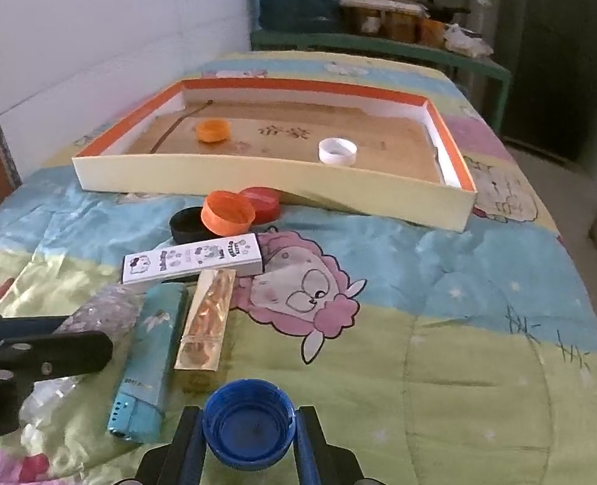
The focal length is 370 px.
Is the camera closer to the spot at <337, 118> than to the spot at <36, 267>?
Nope
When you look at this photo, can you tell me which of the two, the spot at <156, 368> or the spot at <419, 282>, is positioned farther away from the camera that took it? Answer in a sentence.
I'd go with the spot at <419, 282>.
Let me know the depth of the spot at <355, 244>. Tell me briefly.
Depth: 22.6 cm.
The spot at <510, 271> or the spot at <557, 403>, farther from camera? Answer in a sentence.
The farther one is the spot at <510, 271>.
